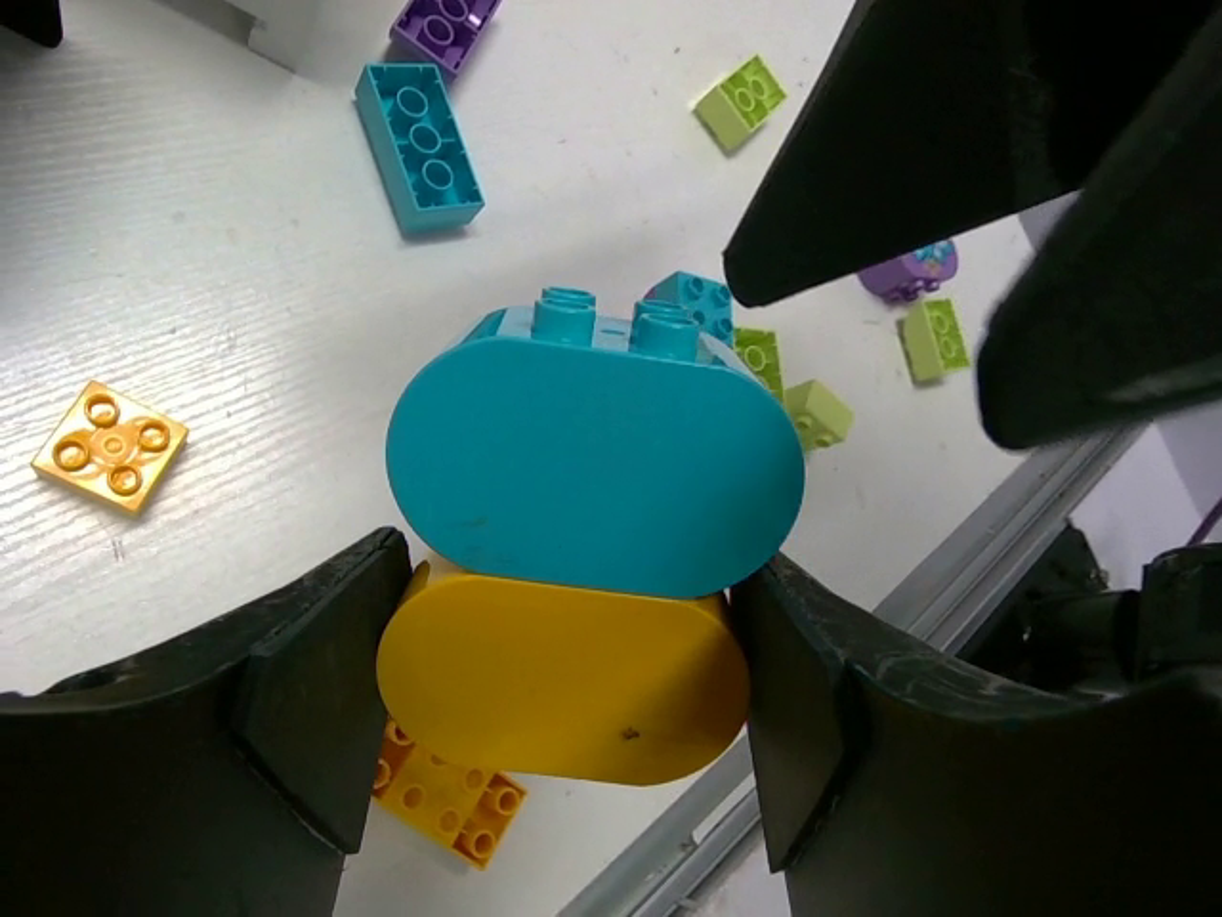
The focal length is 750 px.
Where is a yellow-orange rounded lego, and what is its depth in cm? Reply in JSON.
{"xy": [506, 673], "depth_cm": 12.3}
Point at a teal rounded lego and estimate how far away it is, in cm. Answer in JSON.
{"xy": [575, 447], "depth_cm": 11.1}
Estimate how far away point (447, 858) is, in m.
0.279
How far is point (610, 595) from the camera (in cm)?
11.8
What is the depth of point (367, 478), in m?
0.291
